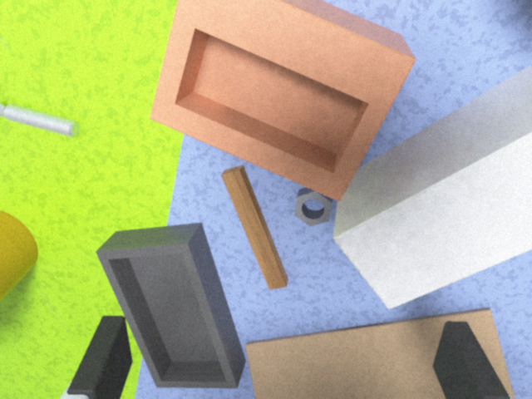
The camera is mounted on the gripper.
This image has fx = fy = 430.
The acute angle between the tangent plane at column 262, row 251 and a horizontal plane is 0 deg.
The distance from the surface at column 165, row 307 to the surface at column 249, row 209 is 0.09 m.
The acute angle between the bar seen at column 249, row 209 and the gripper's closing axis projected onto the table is 69 deg.
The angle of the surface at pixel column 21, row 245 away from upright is 5 deg.
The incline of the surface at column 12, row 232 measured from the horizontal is 85 deg.
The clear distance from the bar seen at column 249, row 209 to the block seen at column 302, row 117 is 0.03 m.
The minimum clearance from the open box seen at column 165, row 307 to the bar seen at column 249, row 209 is 0.02 m.
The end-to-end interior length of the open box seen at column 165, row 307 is 0.09 m.
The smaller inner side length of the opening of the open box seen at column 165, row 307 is 0.04 m.
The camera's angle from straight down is 29 deg.
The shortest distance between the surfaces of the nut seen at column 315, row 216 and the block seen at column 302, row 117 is 0.02 m.
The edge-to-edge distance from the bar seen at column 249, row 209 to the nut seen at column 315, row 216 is 0.02 m.
